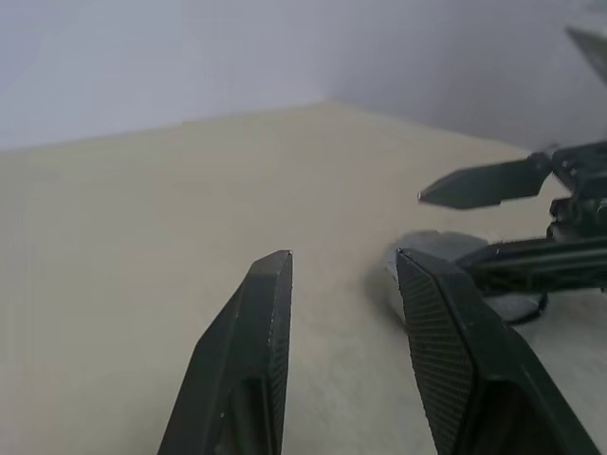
Length of the straight line joining pixel (x=588, y=271) and pixel (x=500, y=180), in inches? Just the number.
2.8
Length of the straight line joining pixel (x=558, y=274) and pixel (x=505, y=331), in inches? Just the number.
4.2
Length of the straight line joining pixel (x=475, y=180) and pixel (x=469, y=370), in inches? Just the number.
6.7
Depth reading at pixel (x=475, y=180), in inches? Just the number.
8.1
What's the distance to pixel (x=452, y=314) from the camera position, in inches? Just the number.
2.7
